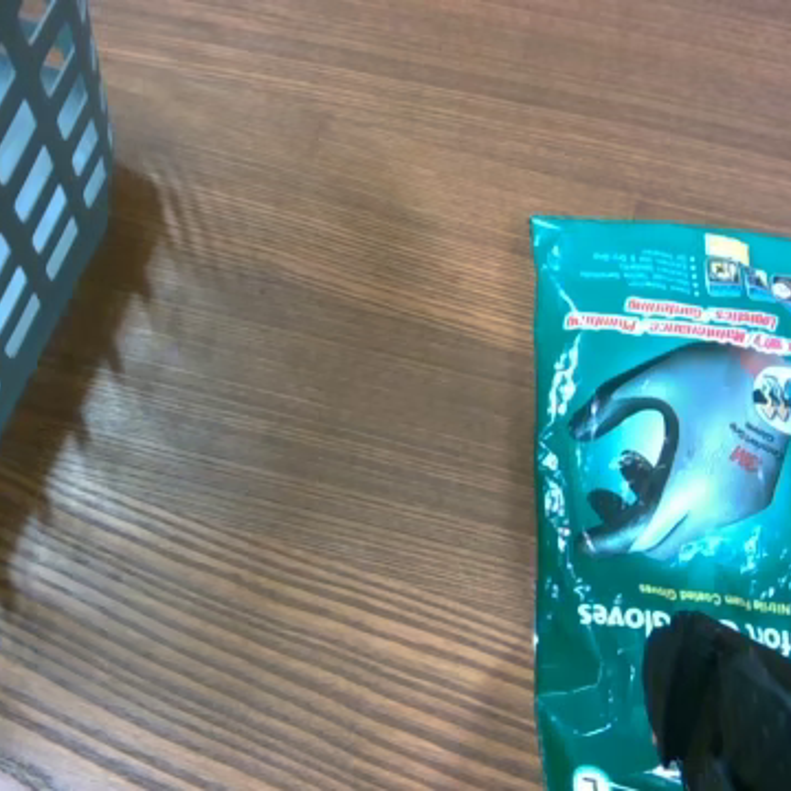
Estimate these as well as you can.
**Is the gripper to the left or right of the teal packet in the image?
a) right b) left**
b

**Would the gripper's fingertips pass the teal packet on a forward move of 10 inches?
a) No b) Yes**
b

